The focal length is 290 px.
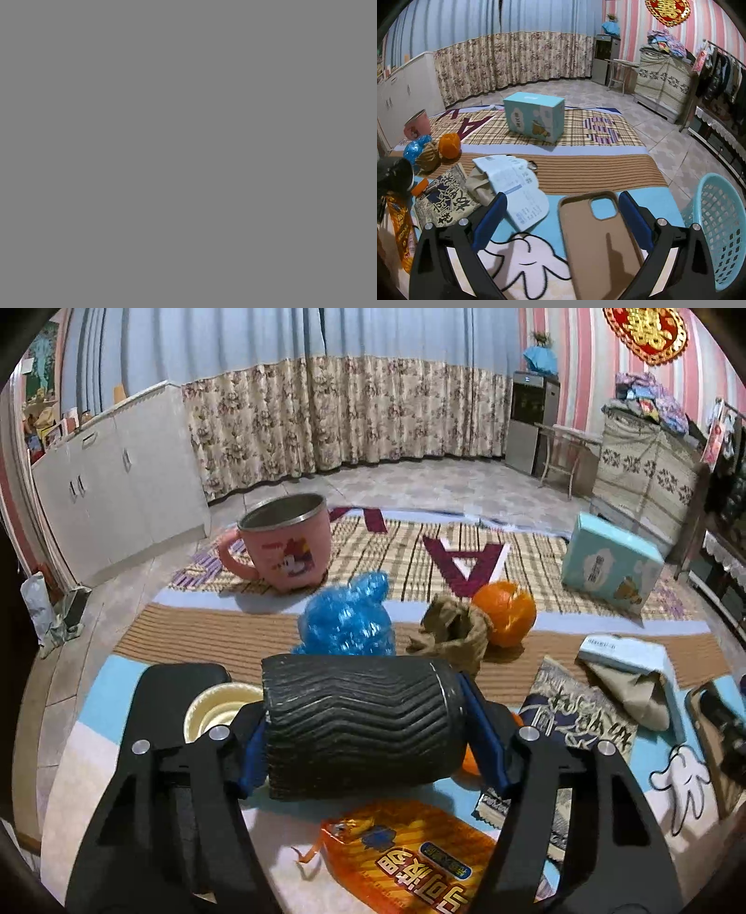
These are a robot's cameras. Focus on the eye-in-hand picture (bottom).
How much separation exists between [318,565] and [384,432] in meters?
2.28

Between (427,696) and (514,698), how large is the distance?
0.11 metres

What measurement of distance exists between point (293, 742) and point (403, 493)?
180.5 centimetres

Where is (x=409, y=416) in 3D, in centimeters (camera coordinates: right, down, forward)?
(30.7, -155.8, 202.7)

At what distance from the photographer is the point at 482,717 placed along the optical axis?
0.08m

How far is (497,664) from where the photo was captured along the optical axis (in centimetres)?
18.7

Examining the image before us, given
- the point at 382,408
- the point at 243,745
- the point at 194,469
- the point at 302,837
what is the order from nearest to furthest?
1. the point at 243,745
2. the point at 302,837
3. the point at 194,469
4. the point at 382,408

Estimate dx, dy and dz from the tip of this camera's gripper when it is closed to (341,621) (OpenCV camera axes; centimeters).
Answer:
(-1.8, -2.5, 3.5)

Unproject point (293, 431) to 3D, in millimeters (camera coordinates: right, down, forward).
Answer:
(-567, -1236, 1745)

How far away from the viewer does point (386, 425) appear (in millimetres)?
2017

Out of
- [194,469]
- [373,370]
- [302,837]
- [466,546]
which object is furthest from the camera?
[373,370]

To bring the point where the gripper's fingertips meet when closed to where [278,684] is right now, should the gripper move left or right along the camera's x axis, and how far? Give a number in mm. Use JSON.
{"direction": "left", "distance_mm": 30}

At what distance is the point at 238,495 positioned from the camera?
1840 mm

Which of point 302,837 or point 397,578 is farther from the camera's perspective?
point 397,578

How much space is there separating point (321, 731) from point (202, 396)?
7.008ft

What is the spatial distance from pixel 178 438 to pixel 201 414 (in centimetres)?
59.0

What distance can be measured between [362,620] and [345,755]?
9.7 cm

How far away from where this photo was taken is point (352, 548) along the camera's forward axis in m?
0.30

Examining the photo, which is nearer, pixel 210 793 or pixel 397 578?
pixel 210 793

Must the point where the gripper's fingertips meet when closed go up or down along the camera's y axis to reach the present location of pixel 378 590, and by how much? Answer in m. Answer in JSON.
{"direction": "up", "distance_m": 0.045}

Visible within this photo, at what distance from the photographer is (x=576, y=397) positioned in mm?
1569

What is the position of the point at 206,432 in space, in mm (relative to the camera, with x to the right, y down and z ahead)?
(-1115, -1154, 1446)

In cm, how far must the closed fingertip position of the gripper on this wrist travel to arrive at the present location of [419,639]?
7.6

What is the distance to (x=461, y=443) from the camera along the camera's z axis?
7.570 ft

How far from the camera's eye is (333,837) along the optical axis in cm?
8.7

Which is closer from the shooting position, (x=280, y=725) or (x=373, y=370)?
(x=280, y=725)

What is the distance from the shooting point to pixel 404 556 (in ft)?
0.95
